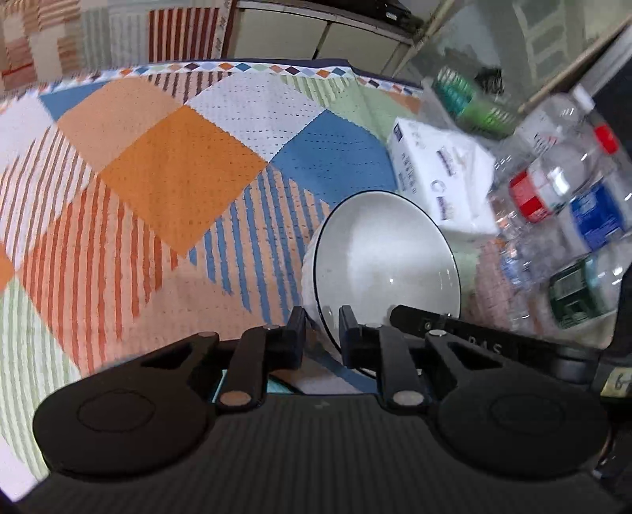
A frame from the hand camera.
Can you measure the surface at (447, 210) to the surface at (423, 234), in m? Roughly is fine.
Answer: roughly 0.07 m
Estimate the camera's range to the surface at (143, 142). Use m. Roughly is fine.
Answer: roughly 0.24 m
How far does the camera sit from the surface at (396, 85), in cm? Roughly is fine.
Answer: roughly 43 cm
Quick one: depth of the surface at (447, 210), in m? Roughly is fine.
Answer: roughly 0.25 m
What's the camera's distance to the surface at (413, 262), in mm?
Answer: roughly 204 mm
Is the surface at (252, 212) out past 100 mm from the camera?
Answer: yes
